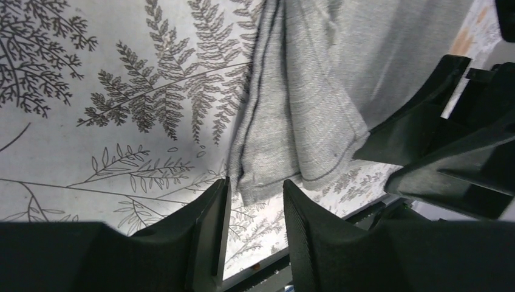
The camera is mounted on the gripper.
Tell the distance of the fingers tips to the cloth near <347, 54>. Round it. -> Roughly 4 inches
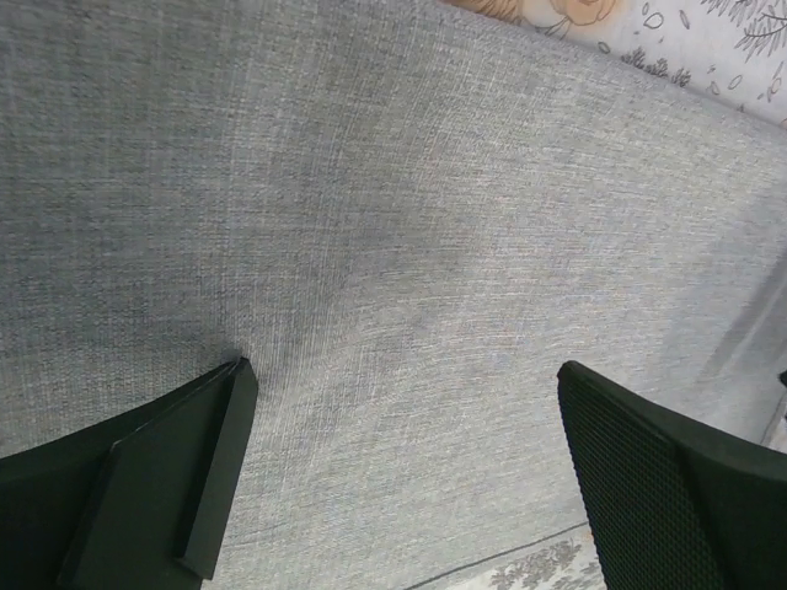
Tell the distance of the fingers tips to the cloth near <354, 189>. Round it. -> Roughly 2 inches
